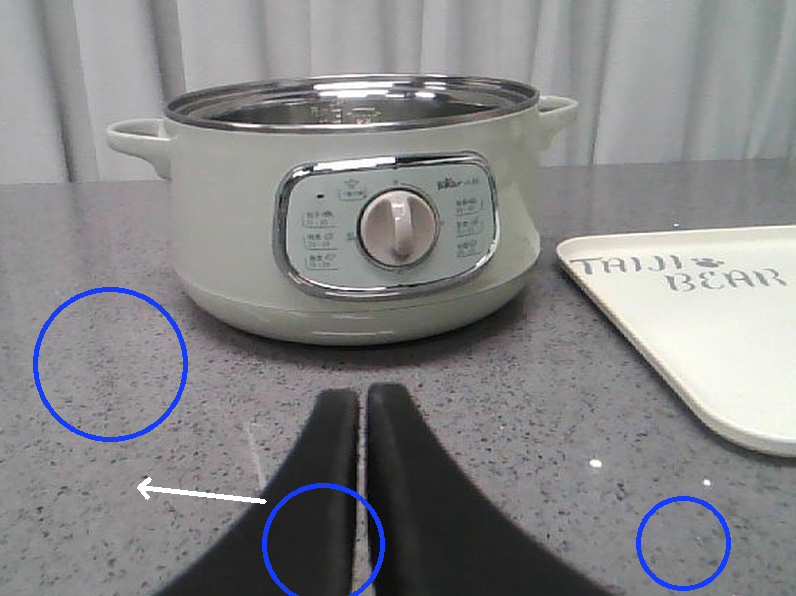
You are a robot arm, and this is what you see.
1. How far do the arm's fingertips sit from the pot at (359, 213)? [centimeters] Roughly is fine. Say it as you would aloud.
Twenty-four centimetres.
